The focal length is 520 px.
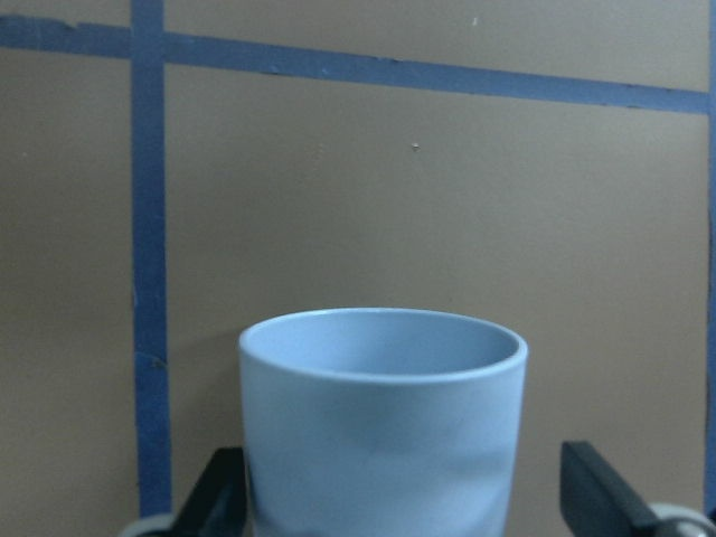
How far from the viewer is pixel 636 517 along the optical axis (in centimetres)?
10.9

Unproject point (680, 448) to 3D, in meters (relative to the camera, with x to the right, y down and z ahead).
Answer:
(0.144, 0.080, 0.232)

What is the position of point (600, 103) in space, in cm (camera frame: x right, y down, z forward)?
(10.0, -6.9, 21.5)

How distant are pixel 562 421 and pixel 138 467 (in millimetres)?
161

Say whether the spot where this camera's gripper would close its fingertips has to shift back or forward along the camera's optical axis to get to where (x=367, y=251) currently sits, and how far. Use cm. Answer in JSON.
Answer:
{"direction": "forward", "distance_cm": 2.6}

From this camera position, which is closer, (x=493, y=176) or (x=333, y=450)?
(x=333, y=450)

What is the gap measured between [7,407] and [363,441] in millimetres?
110

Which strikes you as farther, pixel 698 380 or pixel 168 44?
pixel 698 380

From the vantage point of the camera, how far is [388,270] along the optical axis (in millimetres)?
189

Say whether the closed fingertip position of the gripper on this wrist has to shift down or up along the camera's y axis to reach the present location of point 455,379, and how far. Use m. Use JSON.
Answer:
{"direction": "up", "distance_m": 0.030}

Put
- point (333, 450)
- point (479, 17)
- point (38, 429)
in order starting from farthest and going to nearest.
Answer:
point (479, 17) > point (38, 429) > point (333, 450)

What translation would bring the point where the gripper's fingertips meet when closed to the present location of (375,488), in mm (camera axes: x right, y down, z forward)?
(-8, -6, -37)

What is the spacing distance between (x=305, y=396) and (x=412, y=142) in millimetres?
106

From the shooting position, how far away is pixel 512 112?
20.3 cm

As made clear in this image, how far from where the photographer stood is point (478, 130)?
19.8 cm

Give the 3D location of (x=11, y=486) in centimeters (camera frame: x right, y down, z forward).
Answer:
(-10.4, 6.4, 15.4)

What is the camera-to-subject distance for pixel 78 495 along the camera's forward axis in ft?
0.523

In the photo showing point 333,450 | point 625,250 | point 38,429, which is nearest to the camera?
point 333,450

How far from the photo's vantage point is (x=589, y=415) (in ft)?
0.712

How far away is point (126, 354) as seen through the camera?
0.163 metres

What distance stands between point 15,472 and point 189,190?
100 millimetres

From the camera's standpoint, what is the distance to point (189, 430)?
6.66 inches

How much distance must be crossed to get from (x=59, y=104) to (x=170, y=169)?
3.6 cm

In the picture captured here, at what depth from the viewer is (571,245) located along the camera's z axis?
0.212 meters

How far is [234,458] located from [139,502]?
0.168 ft

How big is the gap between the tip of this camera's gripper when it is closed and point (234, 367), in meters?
0.061
